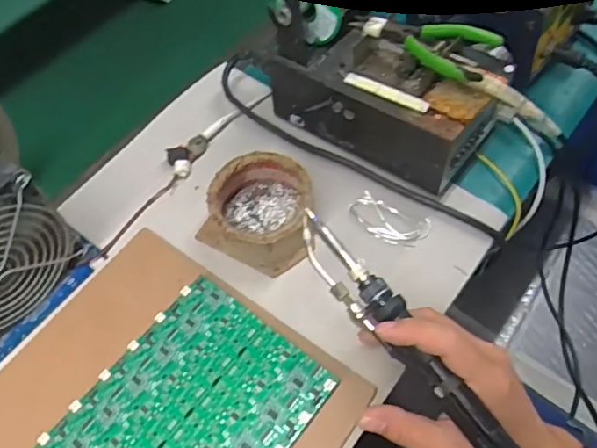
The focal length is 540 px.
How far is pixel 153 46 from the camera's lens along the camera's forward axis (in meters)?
0.610

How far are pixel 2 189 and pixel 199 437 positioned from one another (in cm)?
21.2

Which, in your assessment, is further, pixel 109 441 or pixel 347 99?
pixel 347 99

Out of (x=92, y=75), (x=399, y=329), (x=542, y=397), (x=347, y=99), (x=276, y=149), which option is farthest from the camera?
(x=542, y=397)

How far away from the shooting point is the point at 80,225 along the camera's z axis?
1.526 feet

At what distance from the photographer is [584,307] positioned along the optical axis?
89.1 centimetres

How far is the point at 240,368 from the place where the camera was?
392mm

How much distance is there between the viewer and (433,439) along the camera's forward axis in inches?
13.75

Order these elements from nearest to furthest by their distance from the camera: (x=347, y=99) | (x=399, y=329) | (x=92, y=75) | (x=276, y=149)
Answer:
(x=399, y=329) < (x=347, y=99) < (x=276, y=149) < (x=92, y=75)

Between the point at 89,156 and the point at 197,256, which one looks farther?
the point at 89,156

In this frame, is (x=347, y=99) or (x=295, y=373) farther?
(x=347, y=99)

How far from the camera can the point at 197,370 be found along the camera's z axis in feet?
1.290

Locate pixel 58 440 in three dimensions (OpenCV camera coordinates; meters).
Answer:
(-0.167, 0.150, 0.371)

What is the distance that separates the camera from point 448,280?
431mm

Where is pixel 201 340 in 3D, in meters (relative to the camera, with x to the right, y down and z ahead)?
(-0.073, 0.087, 0.404)

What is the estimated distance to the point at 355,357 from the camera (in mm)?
407

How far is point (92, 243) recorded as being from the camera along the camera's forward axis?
1.496 feet

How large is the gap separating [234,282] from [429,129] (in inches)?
7.67

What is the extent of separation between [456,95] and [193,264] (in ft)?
0.825

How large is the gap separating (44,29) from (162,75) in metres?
0.193

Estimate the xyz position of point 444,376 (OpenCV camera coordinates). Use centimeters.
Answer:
(9.2, 9.6, 34.3)

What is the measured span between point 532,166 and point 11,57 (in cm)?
59.8
